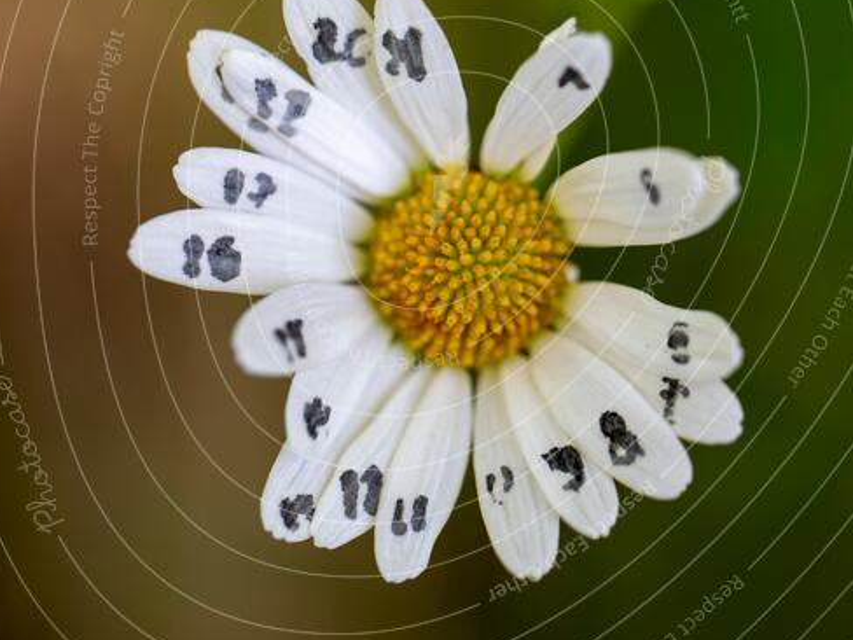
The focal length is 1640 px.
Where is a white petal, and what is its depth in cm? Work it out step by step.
Location: (238, 252)
Opposite edges: (130, 245), (359, 261)
Size in pixels = √((359 - 130)² + (261 - 245)²) = 230 px
Physical size ≈ 1.4 cm
Depth = focal length · physical size / size in pixels = 1640 · 1.4 / 230 = 10.0 cm
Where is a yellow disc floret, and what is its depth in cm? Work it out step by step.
Location: (467, 266)
Opposite edges: (378, 308), (560, 224)
Size in pixels = √((560 - 378)² + (308 - 224)²) = 200 px
Physical size ≈ 1.3 cm
Depth = focal length · physical size / size in pixels = 1640 · 1.3 / 200 = 10.7 cm
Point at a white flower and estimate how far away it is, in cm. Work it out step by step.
Location: (444, 284)
Opposite edges: (219, 32), (644, 493)
Size in pixels = √((644 - 219)² + (493 - 32)²) = 627 px
Physical size ≈ 4.0 cm
Depth = focal length · physical size / size in pixels = 1640 · 4.0 / 627 = 10.5 cm
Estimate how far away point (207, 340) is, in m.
0.128
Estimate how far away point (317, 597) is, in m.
0.126
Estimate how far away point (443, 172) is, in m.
0.108
